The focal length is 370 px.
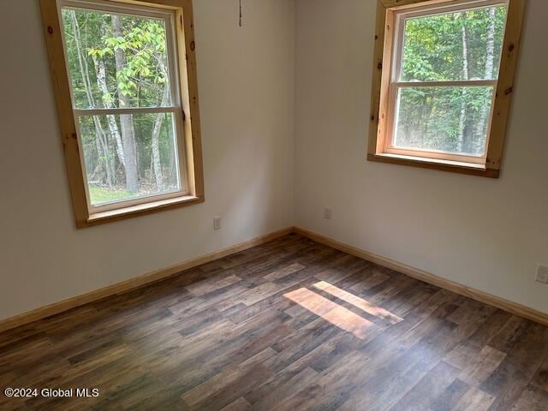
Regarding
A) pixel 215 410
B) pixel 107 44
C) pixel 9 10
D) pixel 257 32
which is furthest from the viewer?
pixel 257 32

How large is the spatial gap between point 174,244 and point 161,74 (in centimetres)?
137

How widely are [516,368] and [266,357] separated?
1.39 meters

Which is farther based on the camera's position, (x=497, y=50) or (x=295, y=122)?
(x=295, y=122)

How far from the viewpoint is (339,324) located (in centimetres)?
245

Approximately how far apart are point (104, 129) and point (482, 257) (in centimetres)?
287

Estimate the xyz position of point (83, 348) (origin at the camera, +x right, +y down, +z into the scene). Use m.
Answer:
(-1.16, 0.86, 2.24)

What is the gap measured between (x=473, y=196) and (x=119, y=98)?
8.66ft

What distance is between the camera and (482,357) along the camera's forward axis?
213 centimetres

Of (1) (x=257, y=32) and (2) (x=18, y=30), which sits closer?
(2) (x=18, y=30)

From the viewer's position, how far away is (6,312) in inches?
94.1

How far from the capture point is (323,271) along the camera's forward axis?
320 cm

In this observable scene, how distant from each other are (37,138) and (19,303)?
1094 mm

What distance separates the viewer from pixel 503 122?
2369 millimetres

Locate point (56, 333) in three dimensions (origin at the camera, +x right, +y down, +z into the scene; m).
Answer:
(-1.40, 0.82, 2.37)

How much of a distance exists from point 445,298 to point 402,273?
45cm

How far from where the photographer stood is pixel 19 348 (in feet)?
7.34

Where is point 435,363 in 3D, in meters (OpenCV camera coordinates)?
(0.91, 0.89, 2.09)

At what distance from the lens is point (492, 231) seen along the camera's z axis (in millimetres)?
2574

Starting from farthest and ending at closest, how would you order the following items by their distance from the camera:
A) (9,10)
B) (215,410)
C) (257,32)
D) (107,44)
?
(257,32), (107,44), (9,10), (215,410)

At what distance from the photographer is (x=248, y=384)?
6.38 feet

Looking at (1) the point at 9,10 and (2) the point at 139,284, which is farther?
(2) the point at 139,284

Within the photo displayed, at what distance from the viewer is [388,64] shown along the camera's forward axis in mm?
2961
